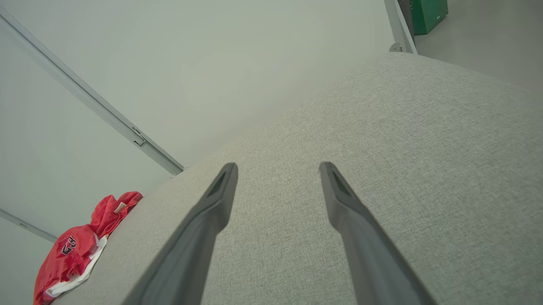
[request] Is the spot at pixel [77, 92] farther from the camera than the spot at pixel [306, 289]? True or false?
[reply] True
[request] Depth estimate for the spot at pixel [128, 134], please. Roughly is fine.
[reply] 0.79 m
[request] The spot at pixel [77, 92] is how far from the spot at pixel [128, 134]? Roughly is fine.
[reply] 0.20 m
[request] Say the depth of the spot at pixel [321, 149]. Roughly is fine.
[reply] 0.28 m
[request] I'd like the distance from the camera to the spot at pixel [461, 203]. Roughly is fine.
[reply] 0.16 m
[request] What's the depth of the spot at pixel [116, 177] in this frame? Roughly is fine.
[reply] 0.90 m
[request] How far does the spot at pixel [179, 26] lie from the point of view of this shot? Roughly is fine.
[reply] 0.59 m
